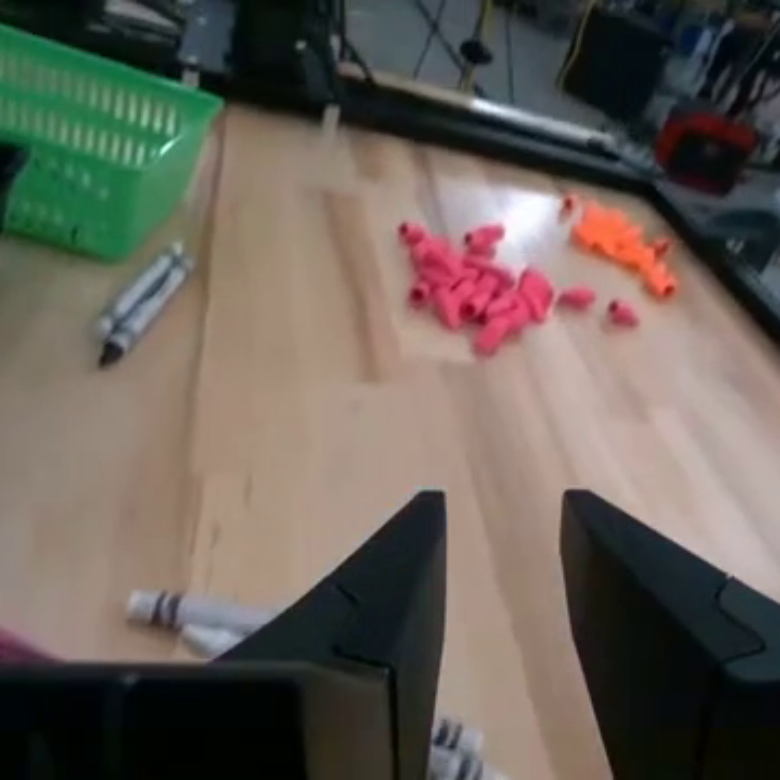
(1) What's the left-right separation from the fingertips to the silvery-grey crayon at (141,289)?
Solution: 14.5 centimetres to the left.
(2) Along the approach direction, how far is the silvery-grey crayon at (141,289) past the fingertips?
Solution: 21.0 centimetres.
